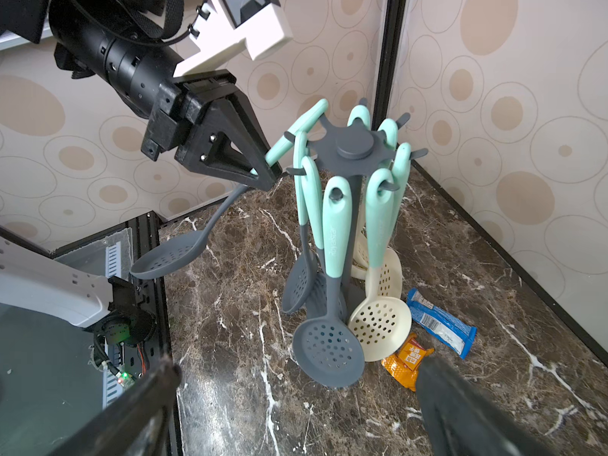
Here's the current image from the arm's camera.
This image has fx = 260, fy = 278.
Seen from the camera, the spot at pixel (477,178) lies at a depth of 0.586 m.
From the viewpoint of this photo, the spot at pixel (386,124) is 0.188 m away.
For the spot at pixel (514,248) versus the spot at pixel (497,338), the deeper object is the spot at pixel (514,248).
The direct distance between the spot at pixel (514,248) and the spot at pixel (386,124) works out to 0.559 m.
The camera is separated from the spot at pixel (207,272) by 0.599 m.
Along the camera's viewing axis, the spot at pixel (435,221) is 0.612 m out.
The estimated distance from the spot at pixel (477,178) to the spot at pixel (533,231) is 0.147 m.
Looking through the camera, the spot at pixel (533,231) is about 0.516 m away.
